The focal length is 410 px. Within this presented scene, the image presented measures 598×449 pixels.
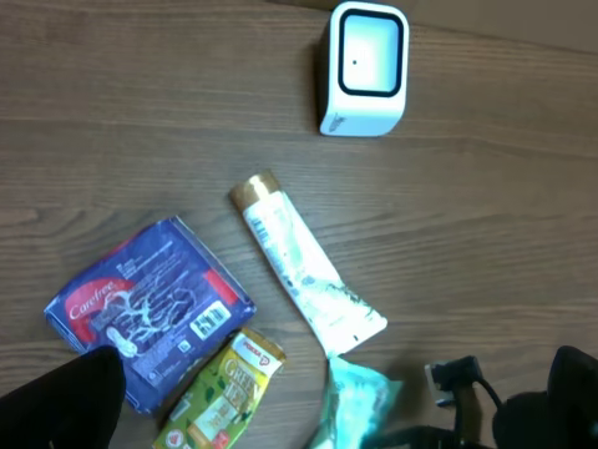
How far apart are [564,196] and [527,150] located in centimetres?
8.6

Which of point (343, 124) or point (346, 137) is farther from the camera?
point (346, 137)

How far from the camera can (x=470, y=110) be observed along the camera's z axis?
531 mm

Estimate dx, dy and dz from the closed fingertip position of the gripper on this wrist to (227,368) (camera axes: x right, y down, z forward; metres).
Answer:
(-0.072, 0.100, 0.286)

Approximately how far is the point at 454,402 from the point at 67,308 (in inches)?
13.42

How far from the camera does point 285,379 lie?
429 millimetres

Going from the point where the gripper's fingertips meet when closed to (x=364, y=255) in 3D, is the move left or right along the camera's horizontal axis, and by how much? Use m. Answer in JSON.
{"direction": "right", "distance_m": 0.070}

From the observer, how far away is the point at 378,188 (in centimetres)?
48.4

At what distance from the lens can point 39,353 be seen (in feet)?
1.266

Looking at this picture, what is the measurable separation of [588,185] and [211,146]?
53.1 cm

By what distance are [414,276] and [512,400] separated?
215 millimetres

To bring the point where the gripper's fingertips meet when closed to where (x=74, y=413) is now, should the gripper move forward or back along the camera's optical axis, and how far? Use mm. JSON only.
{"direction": "back", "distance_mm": 17}

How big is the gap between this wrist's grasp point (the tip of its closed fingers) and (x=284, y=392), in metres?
0.362

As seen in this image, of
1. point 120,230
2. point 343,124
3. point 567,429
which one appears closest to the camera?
point 567,429

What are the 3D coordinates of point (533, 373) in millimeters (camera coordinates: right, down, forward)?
(302, 191, 494)

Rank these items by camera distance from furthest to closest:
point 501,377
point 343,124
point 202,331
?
point 501,377 → point 343,124 → point 202,331

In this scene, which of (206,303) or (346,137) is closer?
(206,303)

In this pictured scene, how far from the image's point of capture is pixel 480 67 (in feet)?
1.785

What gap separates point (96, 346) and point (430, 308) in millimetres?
350

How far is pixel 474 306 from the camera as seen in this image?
1.606ft

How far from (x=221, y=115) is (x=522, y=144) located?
408mm

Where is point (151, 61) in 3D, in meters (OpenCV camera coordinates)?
(-0.158, -0.176, 0.448)

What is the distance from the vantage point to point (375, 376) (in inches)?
17.42

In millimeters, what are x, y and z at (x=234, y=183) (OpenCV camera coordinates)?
(-69, -44, 448)

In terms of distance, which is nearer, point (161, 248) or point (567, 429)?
point (567, 429)

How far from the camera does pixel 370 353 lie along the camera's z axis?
453mm

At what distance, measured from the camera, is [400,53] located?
42.5 centimetres
